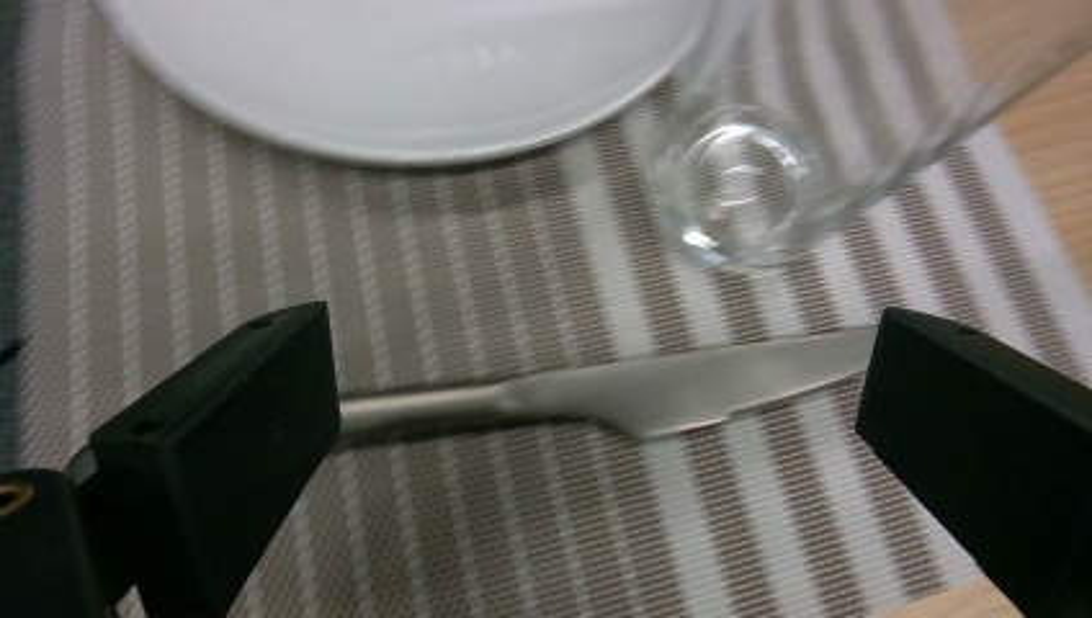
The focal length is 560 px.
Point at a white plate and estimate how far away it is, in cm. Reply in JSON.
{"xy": [408, 83], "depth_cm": 16.9}
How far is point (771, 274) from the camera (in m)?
0.169
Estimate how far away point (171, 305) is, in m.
0.154
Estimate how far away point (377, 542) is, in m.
0.139
